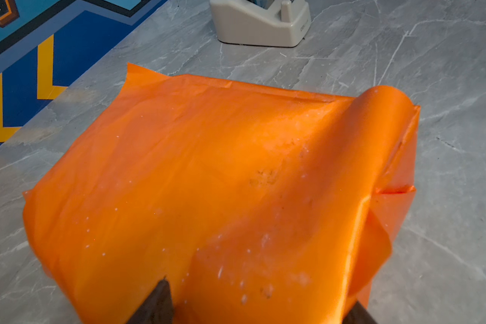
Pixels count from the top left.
<question>Relative to the gripper's current aim, how far over and up or down is the white tape dispenser @ column 258, row 17?
a: right by 0.6 centimeters, up by 8.3 centimeters
b: right by 0.6 centimeters, down by 8.3 centimeters</question>
<answer>a</answer>
<question>To get the tool pointing straight at the wrapping paper @ column 230, row 172, which way do I go and by how much?
a: left by 1.0 centimeters, down by 2.7 centimeters
b: left by 1.0 centimeters, up by 2.7 centimeters</question>
<answer>b</answer>
<question>How far forward must the end effector still travel before its fingertips come level with the wrapping paper @ column 230, row 172?
a: 1.8 centimeters
b: 0.8 centimeters
c: 3.7 centimeters</question>
<answer>c</answer>
